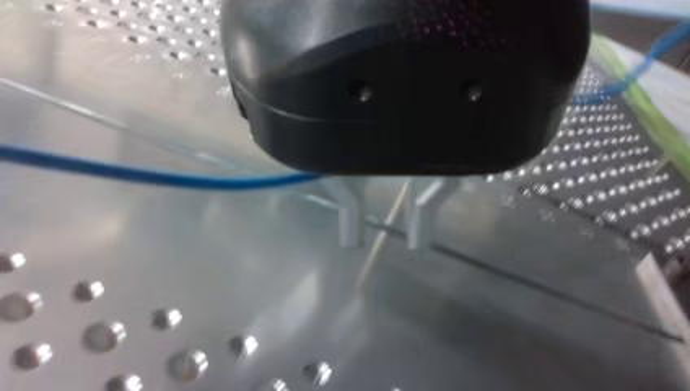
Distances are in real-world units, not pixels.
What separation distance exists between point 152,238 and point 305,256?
45 mm

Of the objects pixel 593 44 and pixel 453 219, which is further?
pixel 593 44

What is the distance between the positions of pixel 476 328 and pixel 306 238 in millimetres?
62

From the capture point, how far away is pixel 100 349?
0.365 feet

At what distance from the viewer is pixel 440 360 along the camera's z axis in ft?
0.47

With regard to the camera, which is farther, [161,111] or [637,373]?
[161,111]

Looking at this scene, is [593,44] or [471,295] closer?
[471,295]

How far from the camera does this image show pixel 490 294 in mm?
175

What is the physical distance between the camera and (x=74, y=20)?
0.744 feet

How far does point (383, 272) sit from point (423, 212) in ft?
0.15

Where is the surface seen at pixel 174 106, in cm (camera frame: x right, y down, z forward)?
(-7.1, -4.2, 19.9)

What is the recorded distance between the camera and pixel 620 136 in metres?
0.37

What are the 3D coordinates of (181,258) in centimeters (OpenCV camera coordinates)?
(-4.8, 1.3, 14.0)

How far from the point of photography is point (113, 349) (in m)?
0.11

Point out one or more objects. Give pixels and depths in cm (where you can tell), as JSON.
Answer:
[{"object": "cable", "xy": [122, 173]}, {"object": "thin plain post", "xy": [383, 235], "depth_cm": 18.0}]

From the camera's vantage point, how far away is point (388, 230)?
7.21 inches

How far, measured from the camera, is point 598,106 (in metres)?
0.42

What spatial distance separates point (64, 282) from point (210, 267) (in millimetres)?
36
